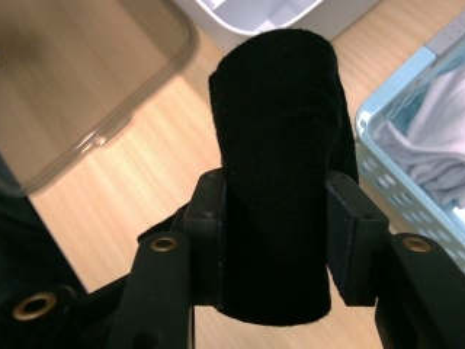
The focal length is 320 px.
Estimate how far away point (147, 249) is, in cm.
6.8
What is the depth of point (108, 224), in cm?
27.5
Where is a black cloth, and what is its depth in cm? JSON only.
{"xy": [0, 258], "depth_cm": 29.1}
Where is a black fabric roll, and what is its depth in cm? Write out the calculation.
Location: (276, 92)
Endpoints: (279, 29), (291, 324)
Apparent span = sqrt((291 - 279)^2 + (324 - 29)^2) = 295 px
Physical span: about 8.3 cm
Distance = focal length * physical span / apparent span = 320 * 8.3 / 295 = 9.0 cm
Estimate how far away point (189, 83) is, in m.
0.288
